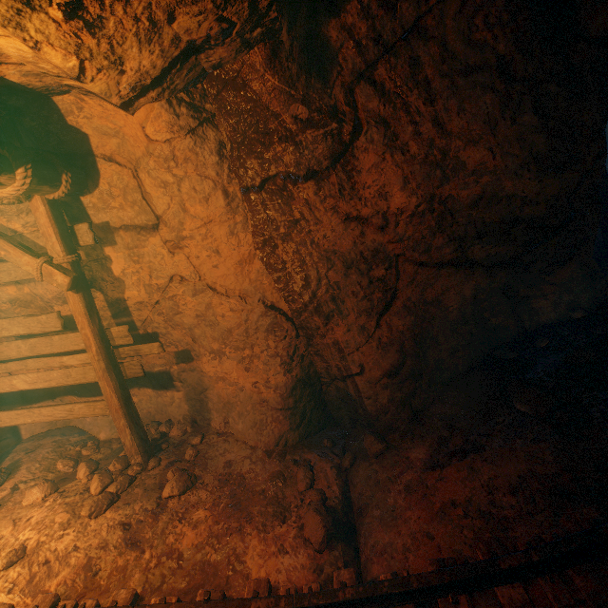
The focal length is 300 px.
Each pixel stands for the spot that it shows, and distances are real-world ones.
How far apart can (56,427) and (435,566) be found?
6.13 m

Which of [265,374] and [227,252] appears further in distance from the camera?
[265,374]

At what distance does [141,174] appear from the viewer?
3.50m

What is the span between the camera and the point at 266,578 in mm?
2752

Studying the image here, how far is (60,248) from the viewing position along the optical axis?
3.31 meters

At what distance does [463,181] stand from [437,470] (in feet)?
10.1

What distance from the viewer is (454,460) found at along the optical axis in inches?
124

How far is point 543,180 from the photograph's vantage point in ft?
10.6

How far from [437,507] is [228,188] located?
3.91 meters

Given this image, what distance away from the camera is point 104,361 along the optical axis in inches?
148

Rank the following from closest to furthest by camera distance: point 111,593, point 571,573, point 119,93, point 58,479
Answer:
point 571,573, point 119,93, point 111,593, point 58,479

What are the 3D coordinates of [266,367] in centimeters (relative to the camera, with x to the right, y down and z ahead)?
(-51, 85, 411)

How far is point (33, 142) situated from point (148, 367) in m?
3.16

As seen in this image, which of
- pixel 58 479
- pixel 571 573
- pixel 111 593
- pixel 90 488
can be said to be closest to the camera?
pixel 571 573

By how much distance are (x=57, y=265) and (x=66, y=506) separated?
2.95m

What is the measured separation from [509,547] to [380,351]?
6.76 ft

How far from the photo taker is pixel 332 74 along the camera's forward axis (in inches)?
119

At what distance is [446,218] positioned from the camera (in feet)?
11.6

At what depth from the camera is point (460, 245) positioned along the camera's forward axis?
3693 mm

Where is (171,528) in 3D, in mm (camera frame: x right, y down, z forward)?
(-1461, 2477, 3352)

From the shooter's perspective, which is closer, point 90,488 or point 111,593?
point 111,593

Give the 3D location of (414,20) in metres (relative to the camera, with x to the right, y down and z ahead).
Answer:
(1.04, -2.65, 2.84)

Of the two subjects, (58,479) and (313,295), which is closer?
(313,295)
